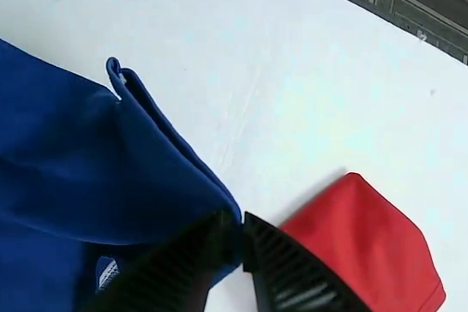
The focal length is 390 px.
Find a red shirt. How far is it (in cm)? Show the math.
Pixel: (367, 244)
Endpoints: (314, 196), (439, 308)
Apparent span = √((439 − 314)² + (308 − 196)²) = 168 px
True span ≈ 14.9 cm
Distance from the camera = focal length × true span / apparent span = 390 × 14.9 / 168 = 34.6 cm
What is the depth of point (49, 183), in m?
0.248
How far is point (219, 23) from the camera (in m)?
0.369
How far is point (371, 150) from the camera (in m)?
0.404
